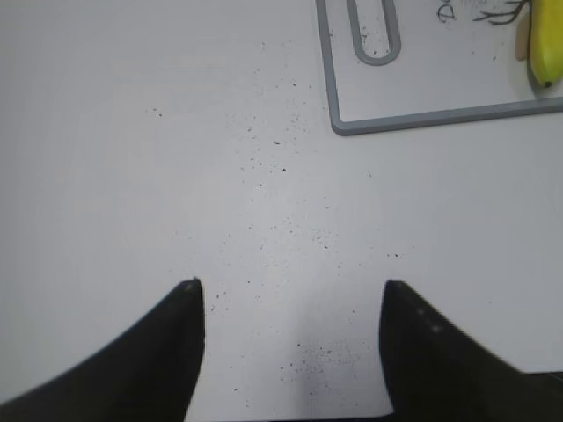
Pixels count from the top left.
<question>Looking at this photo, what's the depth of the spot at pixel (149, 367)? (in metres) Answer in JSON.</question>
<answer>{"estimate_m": 0.077}</answer>
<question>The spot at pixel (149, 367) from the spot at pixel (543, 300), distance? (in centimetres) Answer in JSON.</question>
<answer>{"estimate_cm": 32.6}</answer>
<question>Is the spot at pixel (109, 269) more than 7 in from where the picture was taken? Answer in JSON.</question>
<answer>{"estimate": true}</answer>
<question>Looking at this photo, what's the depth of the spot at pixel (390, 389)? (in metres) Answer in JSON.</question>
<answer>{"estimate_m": 0.111}</answer>
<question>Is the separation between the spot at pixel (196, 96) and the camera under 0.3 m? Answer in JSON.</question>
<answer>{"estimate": false}</answer>
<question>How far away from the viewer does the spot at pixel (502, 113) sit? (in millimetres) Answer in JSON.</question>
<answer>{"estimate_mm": 353}</answer>
